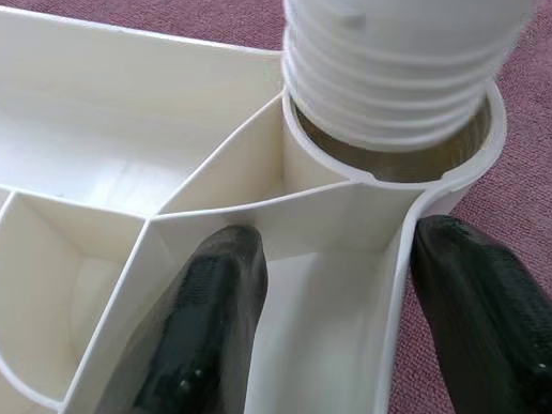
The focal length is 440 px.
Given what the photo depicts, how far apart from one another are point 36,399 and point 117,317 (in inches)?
0.89

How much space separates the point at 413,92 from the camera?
0.245 feet

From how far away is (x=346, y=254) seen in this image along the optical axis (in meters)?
0.13

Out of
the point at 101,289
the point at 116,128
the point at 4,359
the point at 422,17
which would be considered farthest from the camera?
the point at 116,128

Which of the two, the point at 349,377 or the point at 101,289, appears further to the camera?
the point at 101,289

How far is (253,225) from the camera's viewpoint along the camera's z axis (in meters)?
0.11

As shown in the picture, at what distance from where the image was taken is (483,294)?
0.212 ft

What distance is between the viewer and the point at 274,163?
4.80 inches

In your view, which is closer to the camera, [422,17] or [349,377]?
[422,17]

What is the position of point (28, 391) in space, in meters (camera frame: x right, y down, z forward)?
(-0.053, 0.039, 0.097)

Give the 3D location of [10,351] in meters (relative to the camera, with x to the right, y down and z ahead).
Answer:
(-0.062, 0.034, 0.106)

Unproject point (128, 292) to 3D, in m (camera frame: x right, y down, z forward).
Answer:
(-0.033, 0.019, 0.102)

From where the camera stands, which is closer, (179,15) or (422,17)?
(422,17)

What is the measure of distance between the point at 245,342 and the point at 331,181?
42mm

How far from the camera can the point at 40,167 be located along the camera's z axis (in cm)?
15.0

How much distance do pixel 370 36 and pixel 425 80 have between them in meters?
0.01

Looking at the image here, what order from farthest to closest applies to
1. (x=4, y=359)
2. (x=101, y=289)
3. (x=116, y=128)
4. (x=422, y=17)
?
(x=116, y=128)
(x=101, y=289)
(x=4, y=359)
(x=422, y=17)

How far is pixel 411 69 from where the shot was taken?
7.0 centimetres

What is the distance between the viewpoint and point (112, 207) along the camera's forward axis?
138 millimetres

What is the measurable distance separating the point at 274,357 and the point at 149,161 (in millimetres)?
84

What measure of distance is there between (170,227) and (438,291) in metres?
0.06

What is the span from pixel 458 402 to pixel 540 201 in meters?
0.08

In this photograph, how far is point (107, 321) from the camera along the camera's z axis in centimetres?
9.5
